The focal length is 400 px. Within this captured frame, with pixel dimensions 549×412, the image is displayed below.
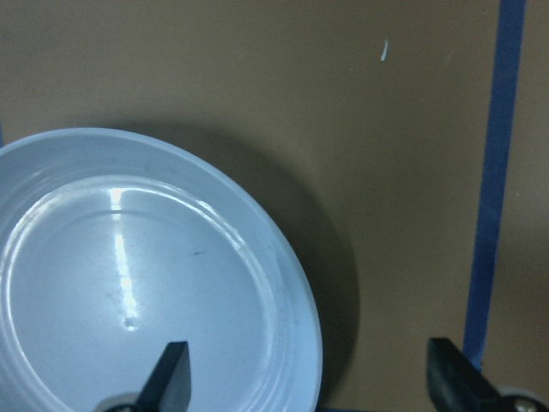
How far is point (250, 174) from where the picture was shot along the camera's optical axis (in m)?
0.19

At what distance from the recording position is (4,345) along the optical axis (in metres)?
0.22

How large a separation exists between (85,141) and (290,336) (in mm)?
127

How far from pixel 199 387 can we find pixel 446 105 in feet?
0.60

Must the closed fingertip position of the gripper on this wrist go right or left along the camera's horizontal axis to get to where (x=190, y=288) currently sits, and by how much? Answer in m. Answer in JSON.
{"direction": "left", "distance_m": 0.054}

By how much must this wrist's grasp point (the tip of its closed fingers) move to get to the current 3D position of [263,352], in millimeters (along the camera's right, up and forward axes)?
(-18, -15, 38)

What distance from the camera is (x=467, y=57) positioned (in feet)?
0.54

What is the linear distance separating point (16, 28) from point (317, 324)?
0.20 metres

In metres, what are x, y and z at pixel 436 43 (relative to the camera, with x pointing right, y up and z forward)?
(0.066, 0.067, 0.164)

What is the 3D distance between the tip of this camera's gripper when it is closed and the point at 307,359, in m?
0.02

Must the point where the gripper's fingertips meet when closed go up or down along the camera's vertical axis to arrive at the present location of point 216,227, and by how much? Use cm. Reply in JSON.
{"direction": "up", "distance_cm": 4.7}

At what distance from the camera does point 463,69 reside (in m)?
0.17

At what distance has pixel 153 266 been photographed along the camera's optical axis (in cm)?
19.7

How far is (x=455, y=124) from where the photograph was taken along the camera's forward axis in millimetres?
170

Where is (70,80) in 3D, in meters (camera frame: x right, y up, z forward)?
(-0.097, 0.059, 0.188)

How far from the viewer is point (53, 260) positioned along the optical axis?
0.20 metres

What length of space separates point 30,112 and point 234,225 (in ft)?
0.38

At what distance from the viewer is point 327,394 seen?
20.4 cm

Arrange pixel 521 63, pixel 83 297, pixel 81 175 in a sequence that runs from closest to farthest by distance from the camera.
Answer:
pixel 521 63 → pixel 81 175 → pixel 83 297

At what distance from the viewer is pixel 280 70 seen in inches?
6.87

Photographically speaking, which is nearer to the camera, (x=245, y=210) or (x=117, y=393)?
(x=245, y=210)

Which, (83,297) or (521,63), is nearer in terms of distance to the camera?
(521,63)

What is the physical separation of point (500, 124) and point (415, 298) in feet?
0.28

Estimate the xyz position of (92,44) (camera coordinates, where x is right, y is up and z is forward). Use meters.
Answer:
(-0.085, 0.074, 0.183)

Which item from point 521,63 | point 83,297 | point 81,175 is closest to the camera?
point 521,63
